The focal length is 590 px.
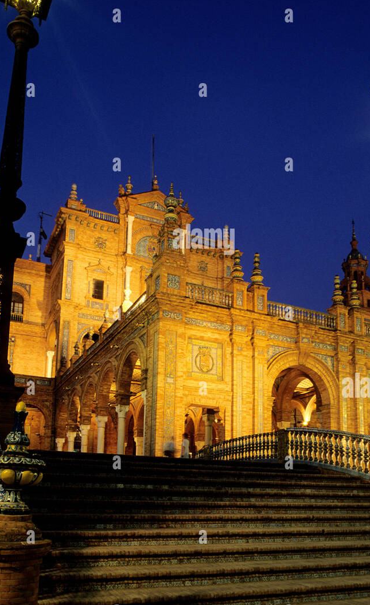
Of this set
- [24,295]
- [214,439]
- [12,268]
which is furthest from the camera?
[24,295]

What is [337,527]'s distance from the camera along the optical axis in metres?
9.66

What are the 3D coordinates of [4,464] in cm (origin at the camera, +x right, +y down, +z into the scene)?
(-146, 131, 493)

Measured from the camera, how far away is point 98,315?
3869 centimetres

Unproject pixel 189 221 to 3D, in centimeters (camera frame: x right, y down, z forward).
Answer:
(35, -620, 4471)

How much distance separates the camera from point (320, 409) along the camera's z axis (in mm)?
27816

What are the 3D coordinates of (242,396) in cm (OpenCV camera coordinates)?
(238, 386, 2439)

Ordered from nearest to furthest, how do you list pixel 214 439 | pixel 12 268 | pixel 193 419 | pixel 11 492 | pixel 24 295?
1. pixel 11 492
2. pixel 12 268
3. pixel 214 439
4. pixel 193 419
5. pixel 24 295

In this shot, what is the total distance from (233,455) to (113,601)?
15.6m

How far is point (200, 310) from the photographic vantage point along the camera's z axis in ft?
78.8

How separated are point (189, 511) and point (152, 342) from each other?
14182 mm

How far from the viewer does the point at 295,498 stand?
1134cm

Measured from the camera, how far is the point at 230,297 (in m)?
25.1

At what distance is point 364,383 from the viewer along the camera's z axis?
27.8 metres

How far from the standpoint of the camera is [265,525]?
9.43 metres

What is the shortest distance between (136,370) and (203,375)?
6.90m

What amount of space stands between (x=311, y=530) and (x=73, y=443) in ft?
92.6

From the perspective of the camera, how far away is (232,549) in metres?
7.64

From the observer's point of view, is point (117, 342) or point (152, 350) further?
point (117, 342)

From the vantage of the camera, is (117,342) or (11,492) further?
(117,342)

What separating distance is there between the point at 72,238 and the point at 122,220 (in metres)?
3.87

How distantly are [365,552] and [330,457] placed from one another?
6518mm

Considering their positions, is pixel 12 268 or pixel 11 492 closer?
pixel 11 492
